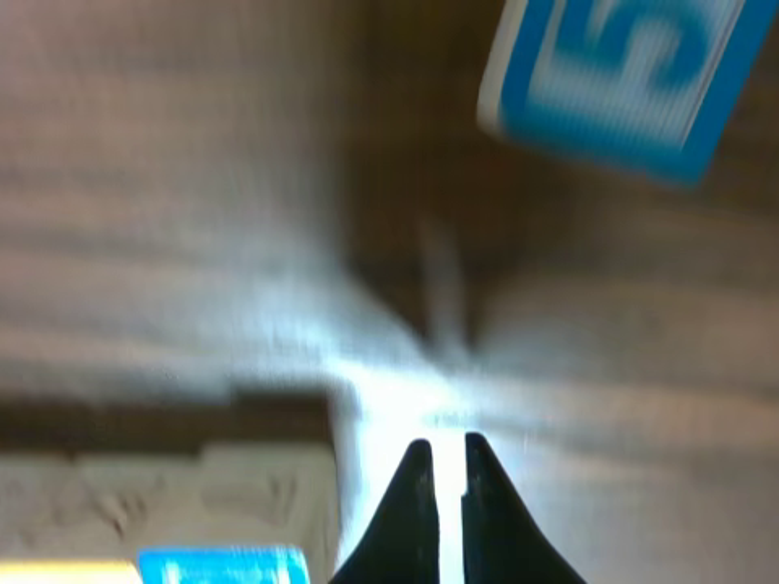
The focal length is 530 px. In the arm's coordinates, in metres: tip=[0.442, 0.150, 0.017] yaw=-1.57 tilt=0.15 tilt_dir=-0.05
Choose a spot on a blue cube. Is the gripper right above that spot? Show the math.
Blue cube: at (617, 73)
Spot straight below the gripper: (432, 415)
Offset right in the picture ≈ 0.023 m
Offset up in the picture ≈ 0.068 m
Picture right, in the arm's axes = (cos(yaw), sin(yaw)) = (cos(-1.57), sin(-1.57)) = (0.001, -1.000)
Picture up, in the arm's axes = (-sin(yaw), cos(yaw)) = (1.000, 0.001)
Move = offset right · picture right + offset up · picture up = 0.023 · (0.001, -1.000) + 0.068 · (1.000, 0.001) = (0.068, -0.023) m
Target = tip + move = (0.442, 0.150) + (0.068, -0.023) = (0.510, 0.127) m
Length of the move = √(0.068² + (-0.023)²) = 0.072 m
Lined up (within 0.02 m)? 0.072 ≥ 0.02, so no
